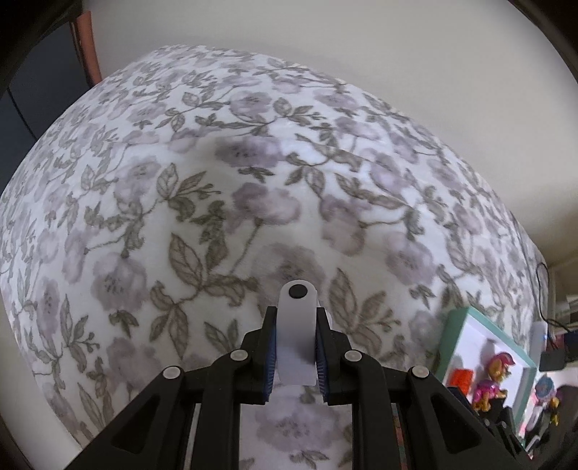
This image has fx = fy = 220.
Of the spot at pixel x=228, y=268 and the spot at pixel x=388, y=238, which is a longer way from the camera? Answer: It's the spot at pixel x=388, y=238.
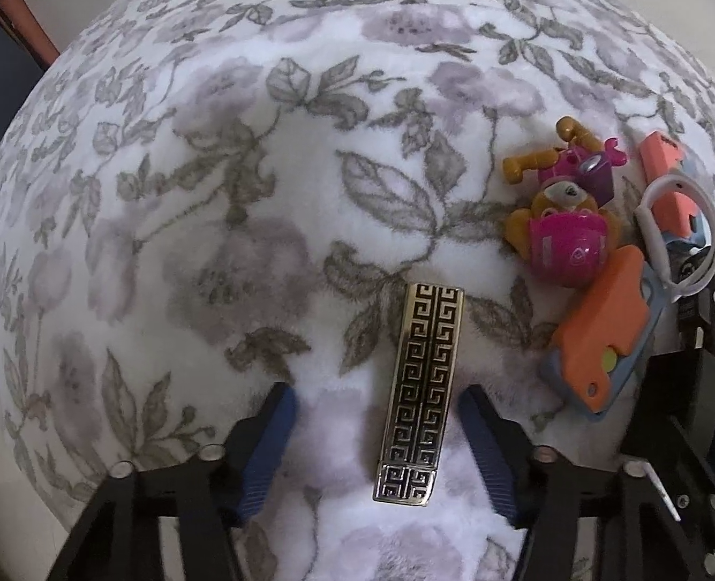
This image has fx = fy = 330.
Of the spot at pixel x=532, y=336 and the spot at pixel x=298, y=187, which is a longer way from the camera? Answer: It's the spot at pixel x=298, y=187.
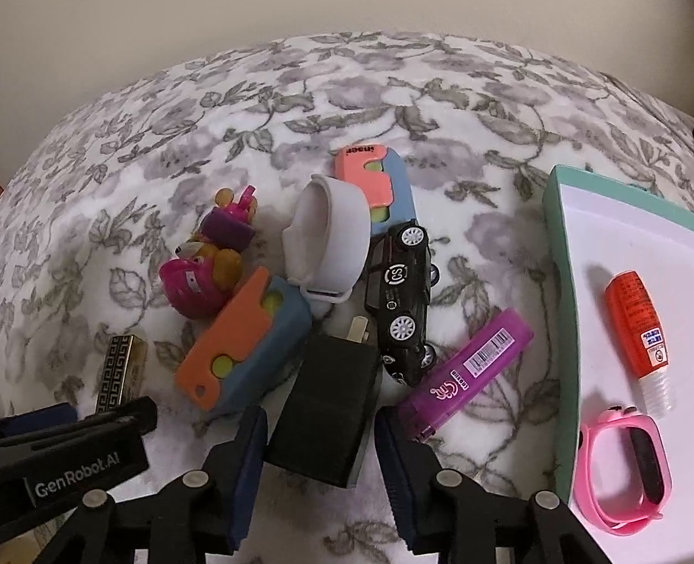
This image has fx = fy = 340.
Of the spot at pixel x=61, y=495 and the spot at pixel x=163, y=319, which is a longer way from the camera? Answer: It's the spot at pixel x=163, y=319.
